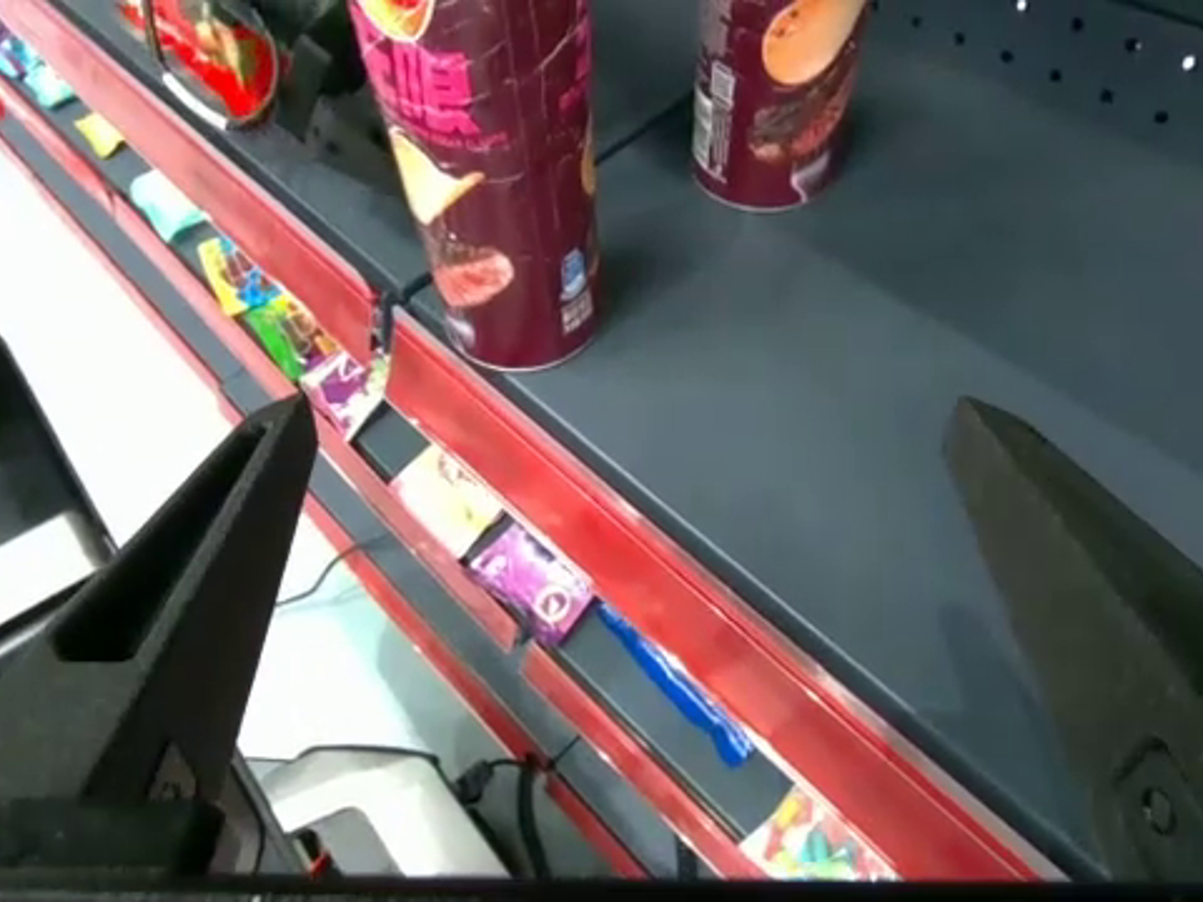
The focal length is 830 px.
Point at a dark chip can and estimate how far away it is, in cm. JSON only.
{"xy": [775, 78], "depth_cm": 30.4}
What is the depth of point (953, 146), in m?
0.37
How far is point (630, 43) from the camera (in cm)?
44.8
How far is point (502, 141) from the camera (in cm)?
23.5
